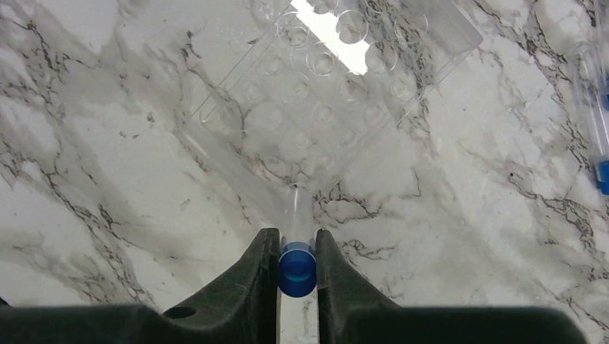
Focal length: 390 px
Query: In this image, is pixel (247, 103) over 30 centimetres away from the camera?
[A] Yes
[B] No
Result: [B]
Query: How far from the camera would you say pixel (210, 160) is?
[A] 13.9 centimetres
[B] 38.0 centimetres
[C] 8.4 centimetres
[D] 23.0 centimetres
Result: [D]
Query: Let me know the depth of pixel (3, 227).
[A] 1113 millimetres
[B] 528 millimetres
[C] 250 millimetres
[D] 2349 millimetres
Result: [C]
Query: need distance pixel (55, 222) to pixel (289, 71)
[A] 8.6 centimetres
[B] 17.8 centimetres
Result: [B]
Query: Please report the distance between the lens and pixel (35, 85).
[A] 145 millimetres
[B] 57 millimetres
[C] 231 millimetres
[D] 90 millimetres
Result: [C]
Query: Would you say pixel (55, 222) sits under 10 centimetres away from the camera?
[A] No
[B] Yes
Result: [A]
